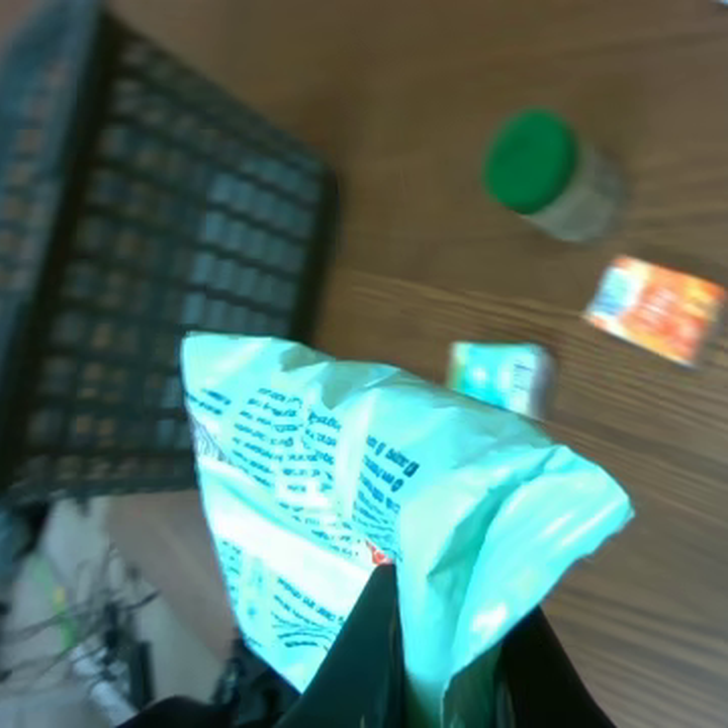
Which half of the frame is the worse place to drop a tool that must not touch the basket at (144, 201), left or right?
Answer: Left.
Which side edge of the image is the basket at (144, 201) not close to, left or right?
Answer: Right.
